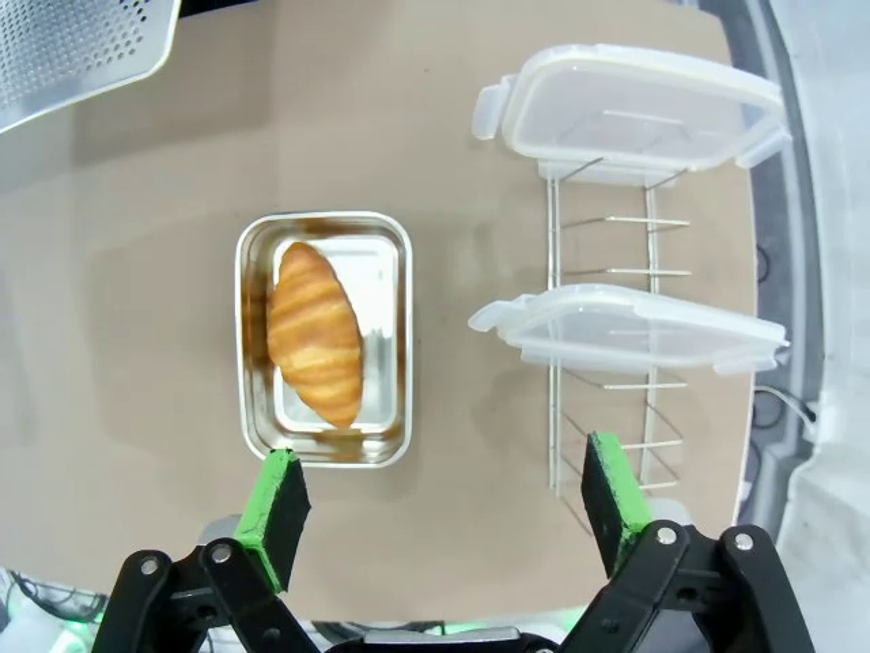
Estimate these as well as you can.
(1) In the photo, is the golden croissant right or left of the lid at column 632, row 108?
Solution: left
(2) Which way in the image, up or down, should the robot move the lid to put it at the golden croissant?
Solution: down
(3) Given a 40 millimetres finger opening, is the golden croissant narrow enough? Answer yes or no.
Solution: no
